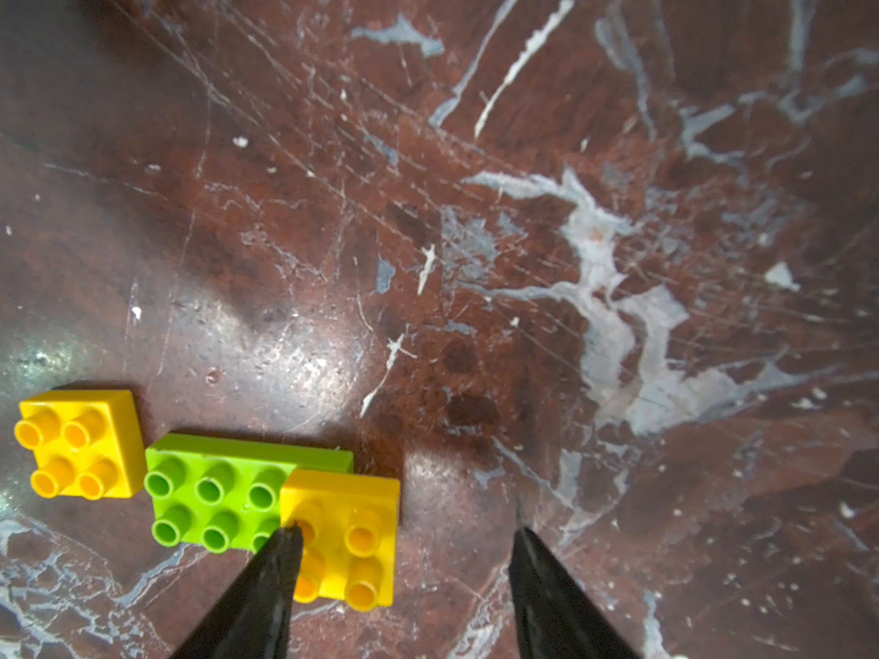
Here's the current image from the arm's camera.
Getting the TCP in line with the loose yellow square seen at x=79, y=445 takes 9.8 centimeters left and 0.9 centimeters up.
